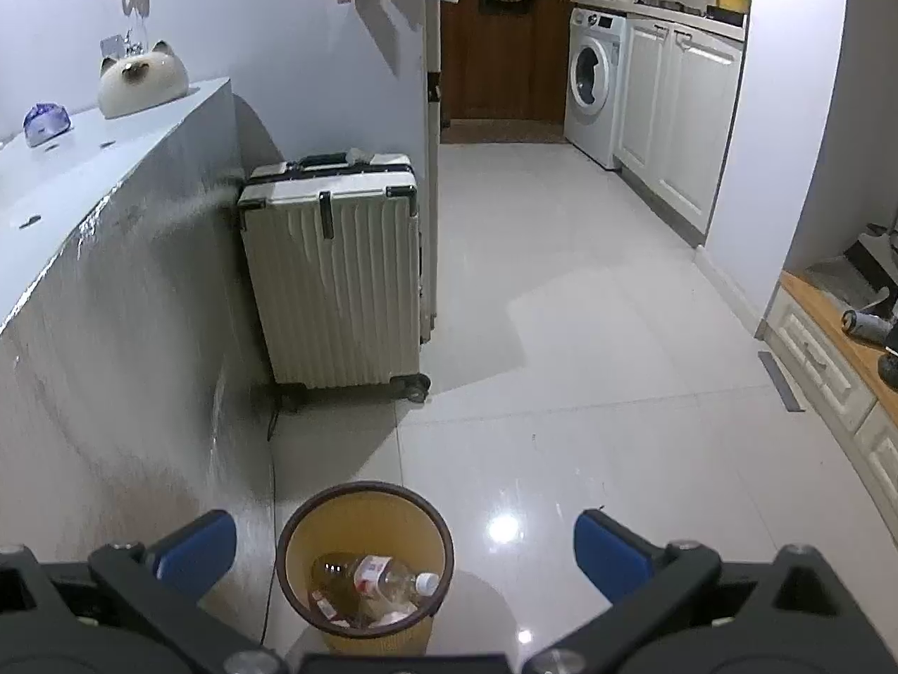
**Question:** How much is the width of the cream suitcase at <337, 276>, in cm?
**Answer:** 34.2 cm.

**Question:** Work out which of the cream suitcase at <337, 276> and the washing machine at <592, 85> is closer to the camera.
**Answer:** The cream suitcase.

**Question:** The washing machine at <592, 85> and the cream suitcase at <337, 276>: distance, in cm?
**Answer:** 216.3 cm.

